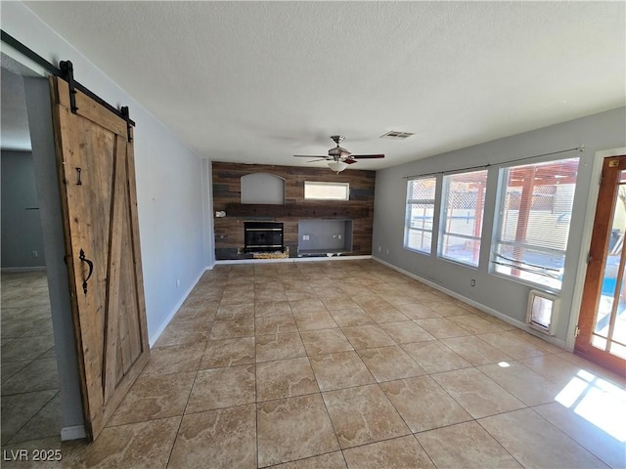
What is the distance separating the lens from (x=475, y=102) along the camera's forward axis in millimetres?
2240

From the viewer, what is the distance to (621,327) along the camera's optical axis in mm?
2350

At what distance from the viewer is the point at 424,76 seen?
182 cm

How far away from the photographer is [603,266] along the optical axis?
2.45 metres

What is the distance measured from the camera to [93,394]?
1.58 metres

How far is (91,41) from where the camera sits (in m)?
1.49

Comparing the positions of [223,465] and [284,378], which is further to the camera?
[284,378]

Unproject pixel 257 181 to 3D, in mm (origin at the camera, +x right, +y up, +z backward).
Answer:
(-1417, 1367, -6238)

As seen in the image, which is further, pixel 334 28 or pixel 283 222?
pixel 283 222

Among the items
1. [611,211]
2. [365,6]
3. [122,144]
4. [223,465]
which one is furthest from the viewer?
[611,211]

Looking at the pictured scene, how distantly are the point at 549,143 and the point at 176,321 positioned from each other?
16.7 feet

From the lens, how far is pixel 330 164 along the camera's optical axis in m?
3.57

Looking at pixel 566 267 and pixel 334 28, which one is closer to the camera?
pixel 334 28

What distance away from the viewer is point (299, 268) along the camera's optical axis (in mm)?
5914

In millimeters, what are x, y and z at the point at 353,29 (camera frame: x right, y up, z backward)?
(222, 1122, -1332)

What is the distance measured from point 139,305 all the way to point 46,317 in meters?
2.23

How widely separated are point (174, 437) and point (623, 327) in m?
3.99

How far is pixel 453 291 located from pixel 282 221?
161 inches

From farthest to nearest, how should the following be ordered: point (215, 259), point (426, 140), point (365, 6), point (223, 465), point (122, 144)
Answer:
point (215, 259), point (426, 140), point (122, 144), point (223, 465), point (365, 6)

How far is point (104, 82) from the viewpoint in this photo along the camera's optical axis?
6.12ft

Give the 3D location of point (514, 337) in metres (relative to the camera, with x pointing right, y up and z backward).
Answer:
(2.43, -1.25, -2.94)

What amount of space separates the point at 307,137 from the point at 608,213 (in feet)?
11.2

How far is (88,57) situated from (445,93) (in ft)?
8.82
